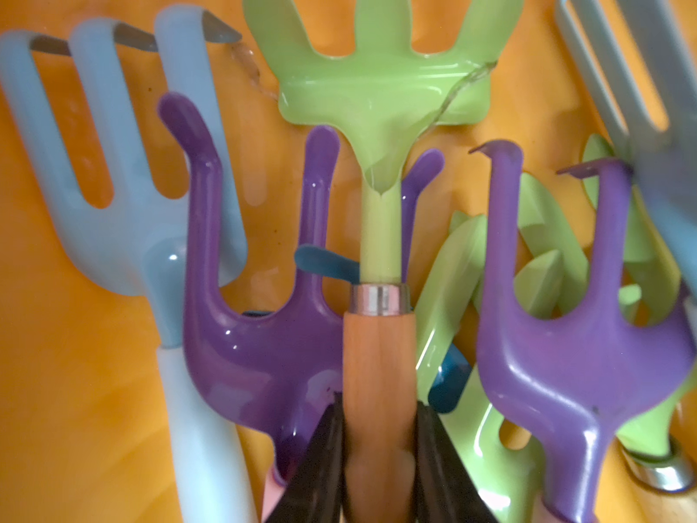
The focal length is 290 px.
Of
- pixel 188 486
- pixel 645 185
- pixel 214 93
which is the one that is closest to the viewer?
pixel 645 185

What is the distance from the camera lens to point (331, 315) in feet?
0.324

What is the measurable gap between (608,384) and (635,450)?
44 mm

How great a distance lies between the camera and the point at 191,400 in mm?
108

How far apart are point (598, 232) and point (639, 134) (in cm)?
2.5

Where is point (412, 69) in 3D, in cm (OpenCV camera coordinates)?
(2.1, -5.7, 9.1)

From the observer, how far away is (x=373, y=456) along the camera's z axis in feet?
0.251

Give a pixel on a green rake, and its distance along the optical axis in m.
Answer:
(383, 90), 0.093 m

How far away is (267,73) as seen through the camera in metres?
0.108

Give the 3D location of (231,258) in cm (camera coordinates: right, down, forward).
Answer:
(-3.8, -0.1, 10.1)

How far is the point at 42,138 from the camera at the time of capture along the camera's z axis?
99mm

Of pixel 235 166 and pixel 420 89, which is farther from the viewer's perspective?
pixel 235 166

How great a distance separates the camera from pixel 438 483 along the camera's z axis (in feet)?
0.203

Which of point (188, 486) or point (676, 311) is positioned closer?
point (676, 311)

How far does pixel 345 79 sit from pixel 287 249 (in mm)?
60

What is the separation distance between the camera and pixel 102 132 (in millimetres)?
94

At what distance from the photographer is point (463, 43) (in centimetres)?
8.5
